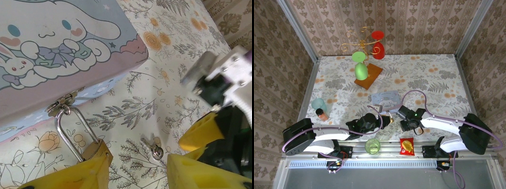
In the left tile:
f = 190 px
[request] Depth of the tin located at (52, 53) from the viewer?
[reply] 11.6 cm
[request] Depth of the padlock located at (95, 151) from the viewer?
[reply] 15.9 cm
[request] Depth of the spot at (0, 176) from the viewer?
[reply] 13.6 cm
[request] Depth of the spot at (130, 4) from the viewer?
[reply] 33.3 cm
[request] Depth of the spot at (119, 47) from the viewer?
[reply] 15.3 cm
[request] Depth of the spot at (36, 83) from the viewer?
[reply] 10.3 cm
